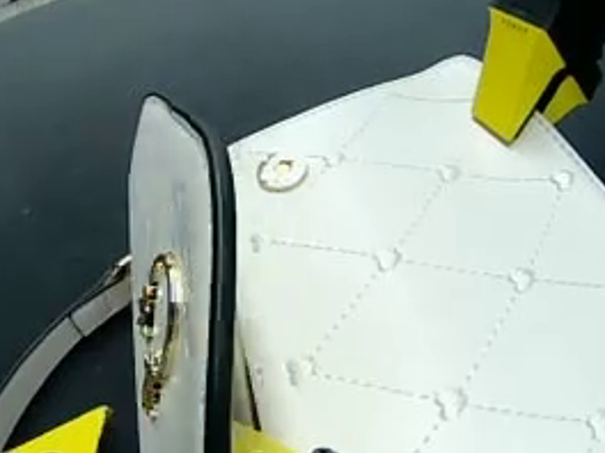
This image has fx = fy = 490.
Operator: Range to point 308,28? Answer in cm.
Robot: 37.4cm
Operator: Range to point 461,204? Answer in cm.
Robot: 15.7cm
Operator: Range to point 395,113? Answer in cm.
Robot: 18.7cm
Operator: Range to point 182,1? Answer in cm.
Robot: 46.2cm
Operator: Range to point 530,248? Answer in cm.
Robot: 14.2cm
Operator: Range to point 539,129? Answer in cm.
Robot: 16.0cm
